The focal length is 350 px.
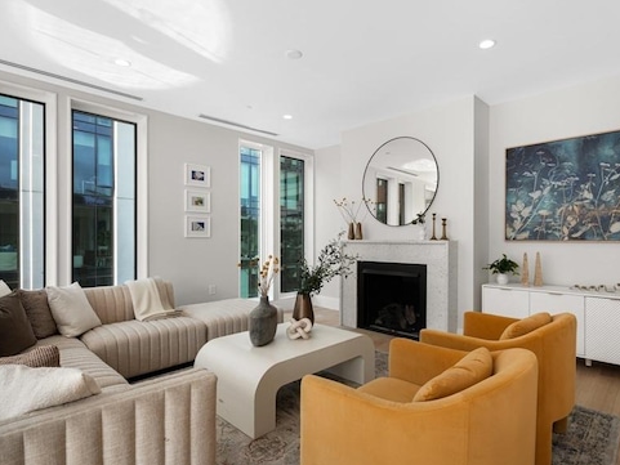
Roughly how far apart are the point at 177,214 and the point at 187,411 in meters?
3.57

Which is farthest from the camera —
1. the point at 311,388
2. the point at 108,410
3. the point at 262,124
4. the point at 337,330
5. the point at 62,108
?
the point at 262,124

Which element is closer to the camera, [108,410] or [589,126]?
[108,410]

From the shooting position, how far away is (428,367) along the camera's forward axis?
1808 mm

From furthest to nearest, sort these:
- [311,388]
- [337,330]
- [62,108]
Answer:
[62,108] → [337,330] → [311,388]

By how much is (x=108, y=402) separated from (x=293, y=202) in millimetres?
4954

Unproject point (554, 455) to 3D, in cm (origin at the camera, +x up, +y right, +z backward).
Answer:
(-123, 136, -178)

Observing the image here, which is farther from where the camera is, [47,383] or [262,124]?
[262,124]

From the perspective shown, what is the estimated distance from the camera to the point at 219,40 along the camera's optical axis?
2794 mm

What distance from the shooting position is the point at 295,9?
2.38 meters

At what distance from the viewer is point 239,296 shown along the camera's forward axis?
16.7ft

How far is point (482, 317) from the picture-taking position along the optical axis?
243 centimetres

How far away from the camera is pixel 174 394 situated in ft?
4.03

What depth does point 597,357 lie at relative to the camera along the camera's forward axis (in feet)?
9.19

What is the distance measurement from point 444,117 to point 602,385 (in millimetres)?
2958

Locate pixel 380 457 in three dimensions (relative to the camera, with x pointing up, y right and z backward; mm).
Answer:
(-749, 238, -1117)

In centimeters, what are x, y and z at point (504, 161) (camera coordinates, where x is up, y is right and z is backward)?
(79, 220, -376)

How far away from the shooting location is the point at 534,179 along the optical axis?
3.51 meters

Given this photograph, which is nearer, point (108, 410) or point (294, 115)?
point (108, 410)

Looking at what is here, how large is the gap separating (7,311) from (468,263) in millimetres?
3906

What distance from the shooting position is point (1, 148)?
361 centimetres

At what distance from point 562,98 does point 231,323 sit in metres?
4.01

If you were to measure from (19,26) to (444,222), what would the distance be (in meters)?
3.96
